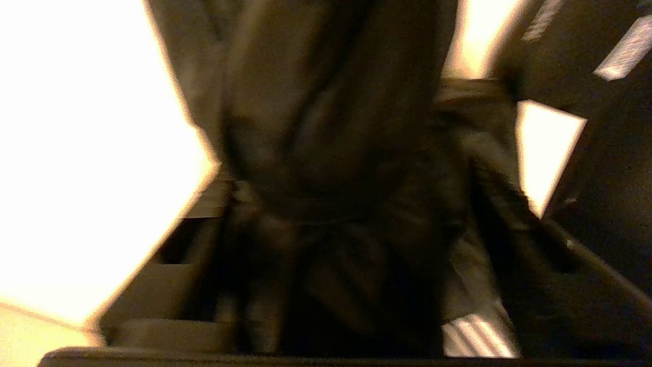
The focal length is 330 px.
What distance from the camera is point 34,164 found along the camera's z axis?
208 millimetres

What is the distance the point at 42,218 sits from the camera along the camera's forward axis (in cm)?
23.4

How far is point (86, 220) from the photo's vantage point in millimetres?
250

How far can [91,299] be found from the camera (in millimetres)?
309

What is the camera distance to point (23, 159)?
0.670 feet

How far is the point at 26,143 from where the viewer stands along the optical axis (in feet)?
0.652

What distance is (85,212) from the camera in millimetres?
245

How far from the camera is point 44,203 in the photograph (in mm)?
228
